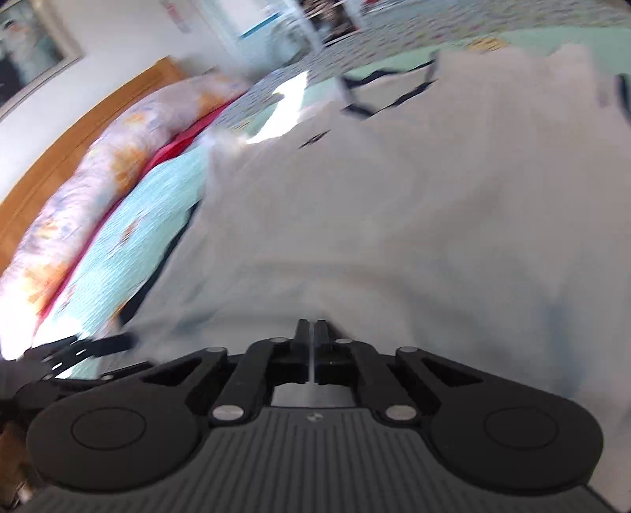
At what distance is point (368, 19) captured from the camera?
1532mm

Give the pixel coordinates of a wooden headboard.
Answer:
(71, 150)

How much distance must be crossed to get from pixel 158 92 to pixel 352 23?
153.0cm

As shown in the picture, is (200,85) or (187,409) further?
(200,85)

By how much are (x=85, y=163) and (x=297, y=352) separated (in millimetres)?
1273

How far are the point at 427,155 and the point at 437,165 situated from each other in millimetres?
18

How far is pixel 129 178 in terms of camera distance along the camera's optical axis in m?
0.92

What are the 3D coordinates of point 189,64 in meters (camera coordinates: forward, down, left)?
(1.682, -1.456, 0.958)

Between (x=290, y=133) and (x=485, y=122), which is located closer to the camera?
(x=485, y=122)

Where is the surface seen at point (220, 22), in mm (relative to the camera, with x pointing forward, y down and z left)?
(1778, -2016, 824)

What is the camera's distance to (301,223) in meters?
0.23

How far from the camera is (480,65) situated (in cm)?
26.4

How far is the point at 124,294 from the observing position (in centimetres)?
39.5

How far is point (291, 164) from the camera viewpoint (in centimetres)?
32.4

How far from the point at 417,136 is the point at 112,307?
495mm

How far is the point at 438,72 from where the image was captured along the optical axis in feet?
1.01

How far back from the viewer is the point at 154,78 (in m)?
1.33

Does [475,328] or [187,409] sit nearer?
[187,409]
